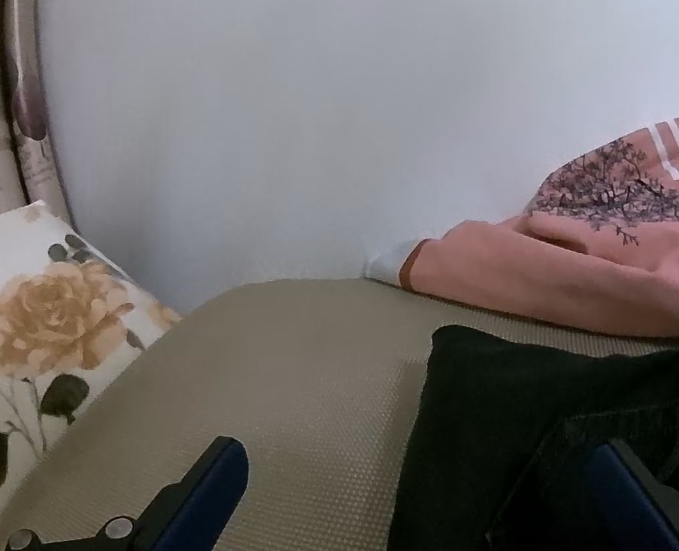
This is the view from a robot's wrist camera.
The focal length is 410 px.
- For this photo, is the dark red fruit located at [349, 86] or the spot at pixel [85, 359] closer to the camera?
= No dark red fruit in view.
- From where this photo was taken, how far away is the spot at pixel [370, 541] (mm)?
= 150
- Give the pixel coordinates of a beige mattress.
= [284, 376]
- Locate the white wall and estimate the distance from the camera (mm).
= [417, 68], 390 mm
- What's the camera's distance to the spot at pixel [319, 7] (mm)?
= 398
